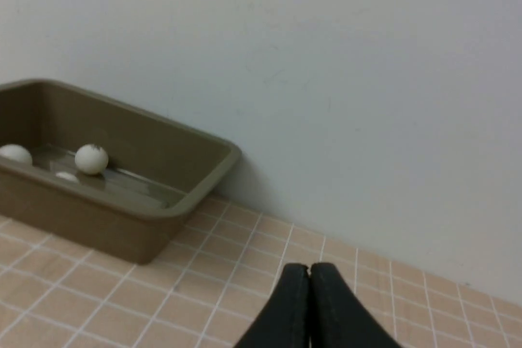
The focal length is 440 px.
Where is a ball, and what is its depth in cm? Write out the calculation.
Position in the image: (91, 157)
Opposite edges: (86, 173), (96, 145)
Apparent span = sqrt((96 - 86)**2 + (173 - 145)**2) = 30 px
True span ~ 4.0 cm
Distance = focal length * true span / apparent span = 440 * 4.0 / 30 = 58.7 cm
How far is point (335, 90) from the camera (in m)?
0.557
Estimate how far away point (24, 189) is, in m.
0.434
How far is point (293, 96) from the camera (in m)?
0.572
